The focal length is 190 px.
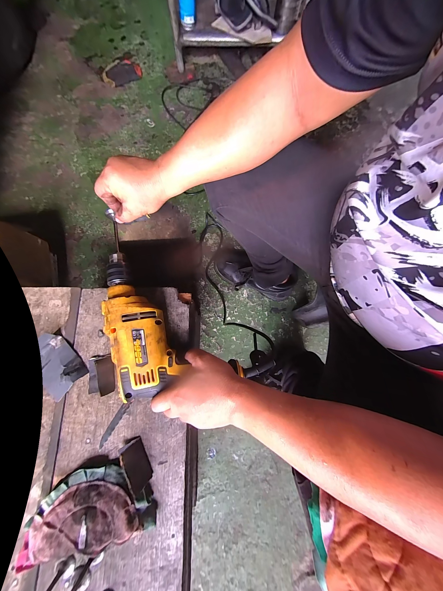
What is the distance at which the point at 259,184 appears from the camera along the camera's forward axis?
32.1 cm

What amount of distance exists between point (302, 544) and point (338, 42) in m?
0.962

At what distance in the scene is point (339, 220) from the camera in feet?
0.842

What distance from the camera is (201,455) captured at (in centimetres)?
56.9

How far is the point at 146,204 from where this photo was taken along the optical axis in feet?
1.009

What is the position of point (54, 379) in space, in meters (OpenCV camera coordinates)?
(-0.276, 0.139, 0.320)

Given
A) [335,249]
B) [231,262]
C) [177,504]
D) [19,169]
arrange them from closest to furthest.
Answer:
[335,249], [177,504], [231,262], [19,169]

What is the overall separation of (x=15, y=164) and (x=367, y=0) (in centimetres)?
115.5

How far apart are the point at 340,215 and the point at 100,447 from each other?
0.497 metres

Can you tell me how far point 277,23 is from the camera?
799mm

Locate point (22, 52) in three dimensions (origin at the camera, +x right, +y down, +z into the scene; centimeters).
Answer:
(-87.4, -106.8, 85.2)

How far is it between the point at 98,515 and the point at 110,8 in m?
1.967

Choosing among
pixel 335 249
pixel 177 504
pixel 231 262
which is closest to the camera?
pixel 335 249

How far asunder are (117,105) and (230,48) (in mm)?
585

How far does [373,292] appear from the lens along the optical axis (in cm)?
22.3

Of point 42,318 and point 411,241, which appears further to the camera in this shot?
point 42,318

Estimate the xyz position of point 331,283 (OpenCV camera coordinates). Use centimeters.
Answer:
(19.0, -2.1, 33.5)

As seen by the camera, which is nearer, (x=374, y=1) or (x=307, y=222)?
(x=374, y=1)

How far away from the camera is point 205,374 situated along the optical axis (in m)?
0.273

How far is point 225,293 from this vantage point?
2.250 feet

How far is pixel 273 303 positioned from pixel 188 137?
53.8cm

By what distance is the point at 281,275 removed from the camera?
0.530 metres

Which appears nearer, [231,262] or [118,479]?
[118,479]
